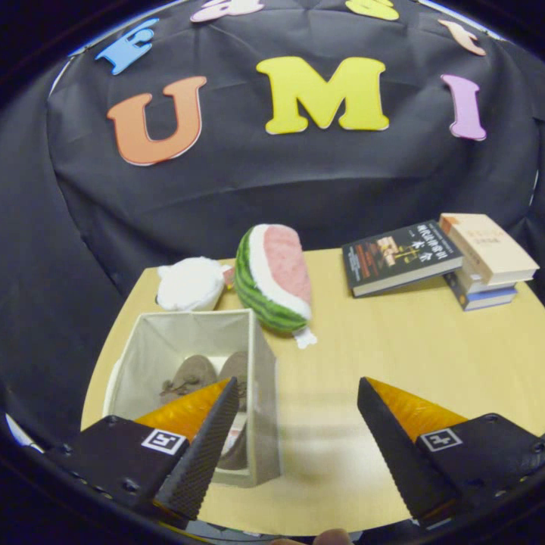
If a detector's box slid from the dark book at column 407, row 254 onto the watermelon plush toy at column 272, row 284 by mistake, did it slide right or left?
left
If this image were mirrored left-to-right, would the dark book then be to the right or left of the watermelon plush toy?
left
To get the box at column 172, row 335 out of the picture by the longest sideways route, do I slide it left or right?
right
